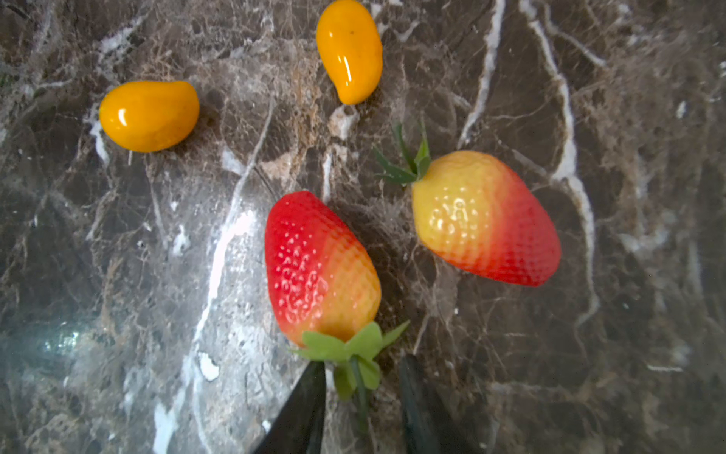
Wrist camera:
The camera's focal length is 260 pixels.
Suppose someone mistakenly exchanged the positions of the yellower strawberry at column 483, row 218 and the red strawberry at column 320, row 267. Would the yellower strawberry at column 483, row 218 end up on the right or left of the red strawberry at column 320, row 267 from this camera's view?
left

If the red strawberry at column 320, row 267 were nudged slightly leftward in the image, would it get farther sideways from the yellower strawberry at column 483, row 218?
yes

